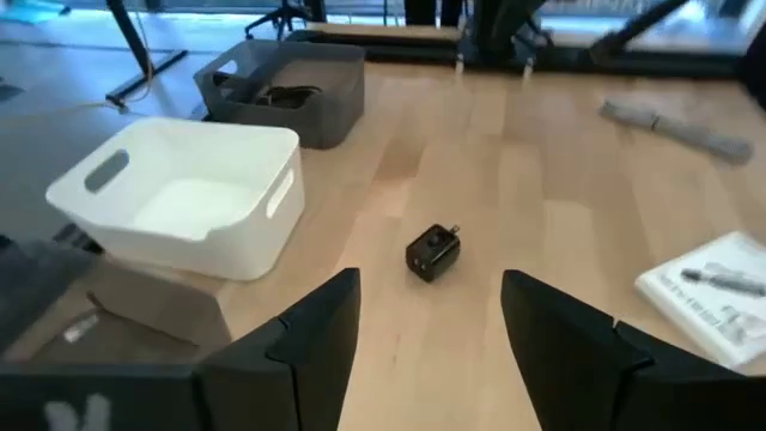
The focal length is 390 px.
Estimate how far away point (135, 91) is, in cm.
254.7
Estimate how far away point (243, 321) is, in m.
0.325
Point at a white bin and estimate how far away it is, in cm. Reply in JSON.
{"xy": [189, 205], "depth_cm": 42.8}
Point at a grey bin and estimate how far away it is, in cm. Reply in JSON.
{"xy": [323, 66], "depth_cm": 56.0}
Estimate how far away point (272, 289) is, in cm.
34.7
